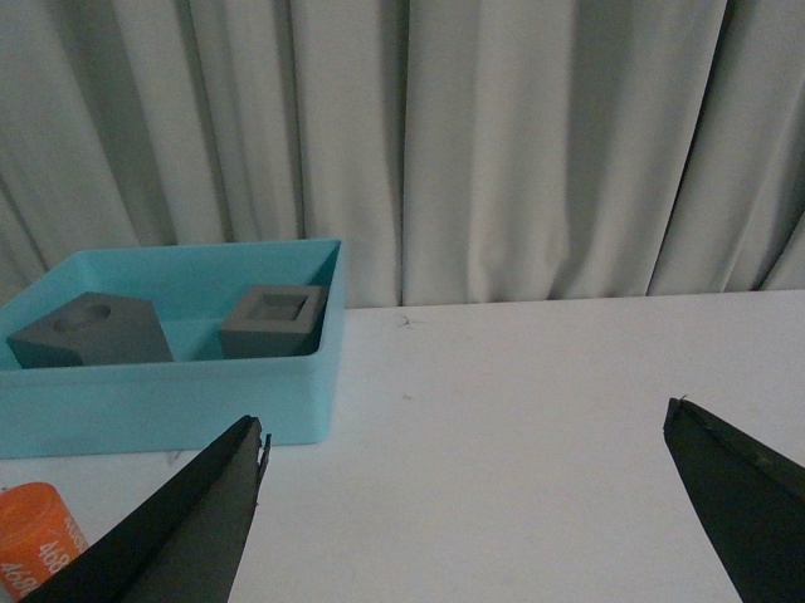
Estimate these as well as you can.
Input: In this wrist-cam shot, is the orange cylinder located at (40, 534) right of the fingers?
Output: no
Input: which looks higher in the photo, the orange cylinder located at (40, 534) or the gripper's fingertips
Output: the gripper's fingertips
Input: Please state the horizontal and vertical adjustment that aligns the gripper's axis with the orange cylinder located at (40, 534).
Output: left 22.0 cm; down 19.0 cm
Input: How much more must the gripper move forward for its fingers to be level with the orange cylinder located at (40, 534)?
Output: 10.8 cm
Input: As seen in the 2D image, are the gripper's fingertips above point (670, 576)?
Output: yes
